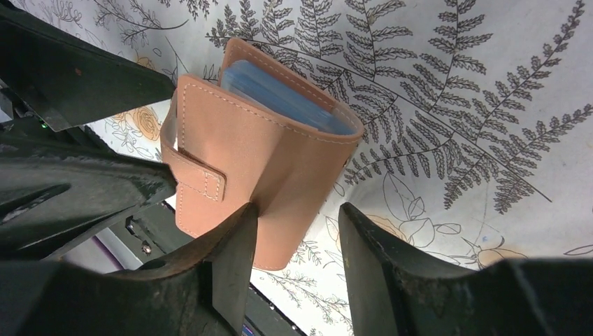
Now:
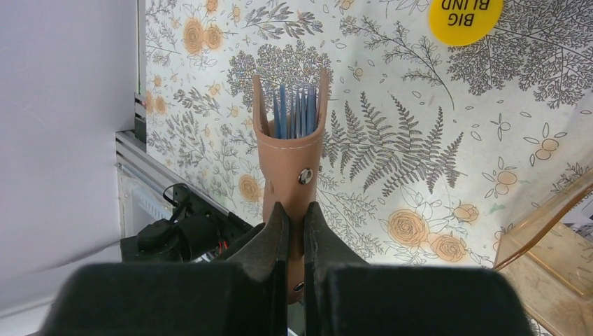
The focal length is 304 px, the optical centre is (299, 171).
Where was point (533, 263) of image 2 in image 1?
out of view
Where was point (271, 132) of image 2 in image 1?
moved
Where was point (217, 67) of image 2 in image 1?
out of view
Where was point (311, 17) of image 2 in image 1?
out of view
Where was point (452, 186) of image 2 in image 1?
[501, 210]
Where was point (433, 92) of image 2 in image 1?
out of view
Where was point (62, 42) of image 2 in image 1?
out of view
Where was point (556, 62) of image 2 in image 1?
out of view
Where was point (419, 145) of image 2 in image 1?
[466, 100]
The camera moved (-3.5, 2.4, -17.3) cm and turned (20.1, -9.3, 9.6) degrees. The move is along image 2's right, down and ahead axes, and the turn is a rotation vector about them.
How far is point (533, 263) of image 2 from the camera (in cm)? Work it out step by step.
In image 1: out of view, so can't triangulate
Depth ~ 24.4 cm
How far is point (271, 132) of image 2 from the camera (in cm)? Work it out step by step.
In image 1: it moved, so can't triangulate
Depth ~ 12.1 cm
